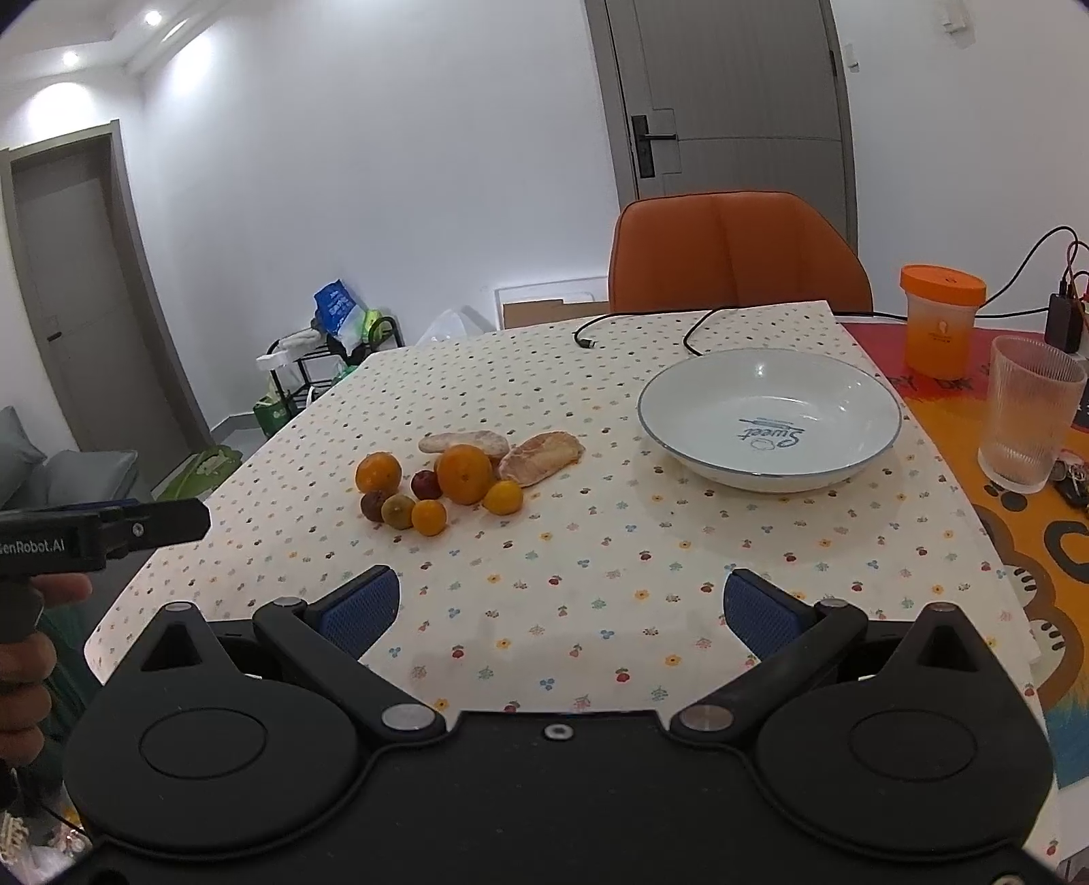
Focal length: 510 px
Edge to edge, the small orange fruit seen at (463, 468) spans 0.043 metres.
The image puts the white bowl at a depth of 0.393 metres.
